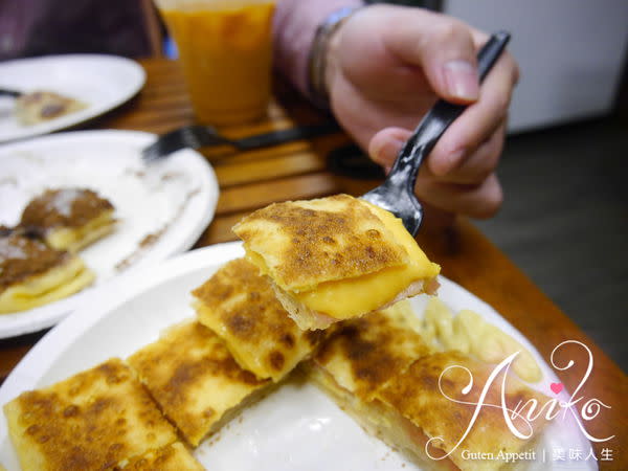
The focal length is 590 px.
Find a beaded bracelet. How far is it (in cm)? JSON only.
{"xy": [321, 54], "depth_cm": 36.5}
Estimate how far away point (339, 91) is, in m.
0.326
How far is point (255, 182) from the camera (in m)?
0.303
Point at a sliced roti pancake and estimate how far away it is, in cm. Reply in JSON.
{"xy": [334, 258], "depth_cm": 18.3}
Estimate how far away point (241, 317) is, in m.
0.222
